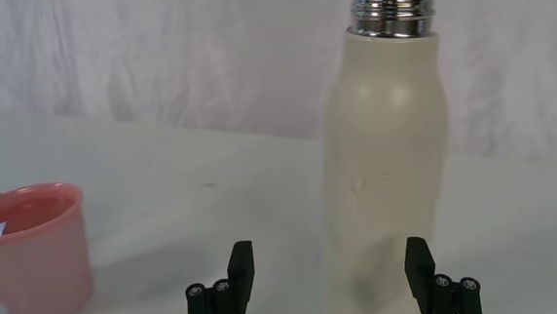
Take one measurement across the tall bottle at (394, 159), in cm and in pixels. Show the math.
True size ≈ 6.3 cm
Edge pixels: (324, 152), (441, 165)
Size in pixels = sqrt((441 - 324)^2 + (165 - 152)^2) = 118 px
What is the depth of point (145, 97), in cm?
69.3
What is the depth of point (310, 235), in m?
0.362
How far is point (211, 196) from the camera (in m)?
0.428
